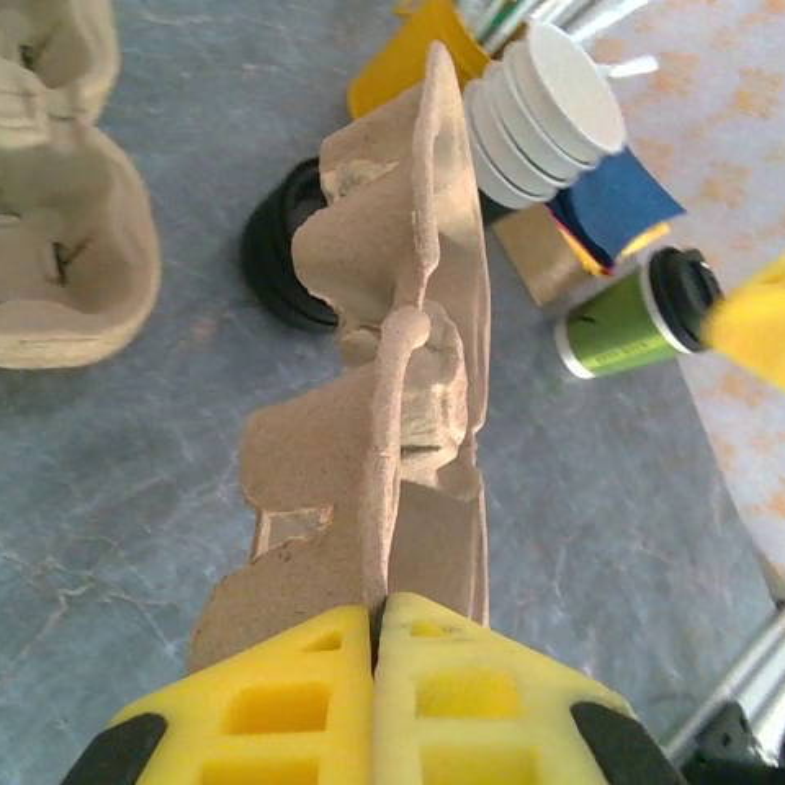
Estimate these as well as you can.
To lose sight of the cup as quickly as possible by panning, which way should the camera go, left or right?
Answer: left
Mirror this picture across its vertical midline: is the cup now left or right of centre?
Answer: left
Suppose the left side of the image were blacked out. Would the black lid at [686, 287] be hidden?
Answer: no
